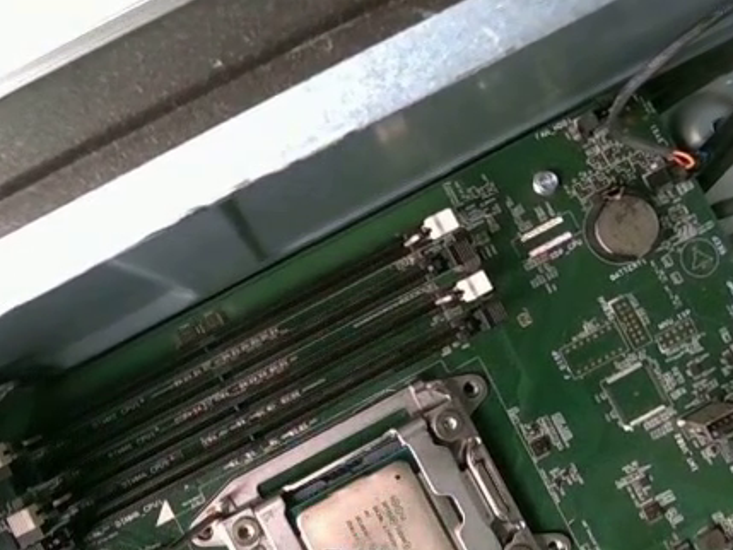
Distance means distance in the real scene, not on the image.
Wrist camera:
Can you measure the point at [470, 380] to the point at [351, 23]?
16 centimeters
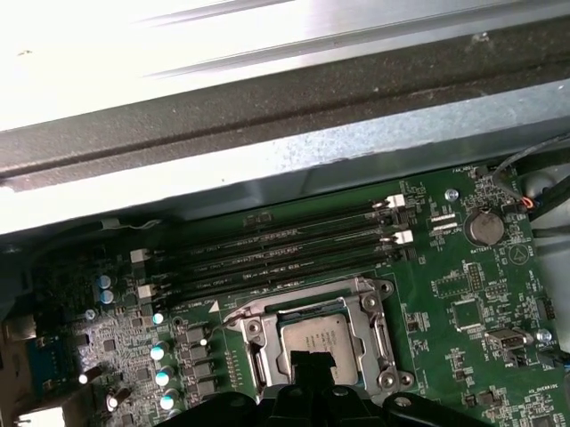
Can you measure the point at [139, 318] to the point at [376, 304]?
14 centimeters
